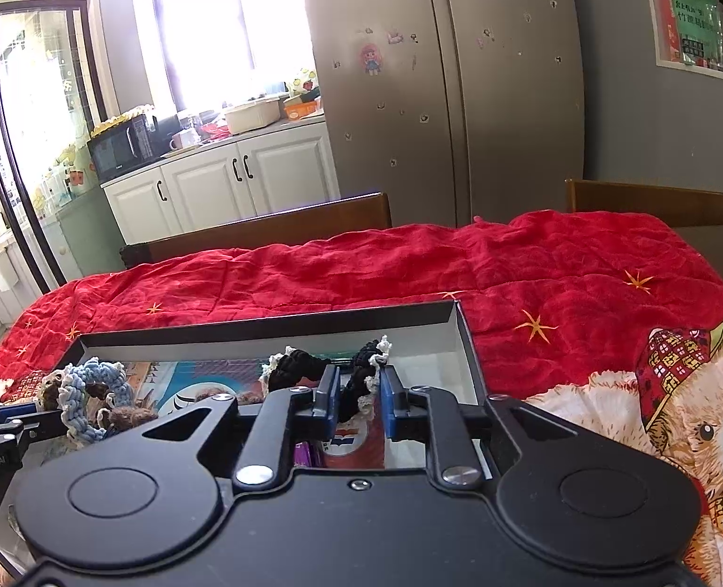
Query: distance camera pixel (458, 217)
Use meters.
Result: 1.178 m
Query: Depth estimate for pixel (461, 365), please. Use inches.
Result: 7.3 in
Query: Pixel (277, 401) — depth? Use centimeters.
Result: 8.6 cm
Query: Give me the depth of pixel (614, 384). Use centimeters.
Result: 16.2 cm
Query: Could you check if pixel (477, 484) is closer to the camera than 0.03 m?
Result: no
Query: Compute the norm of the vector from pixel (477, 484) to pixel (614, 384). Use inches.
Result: 6.7 in
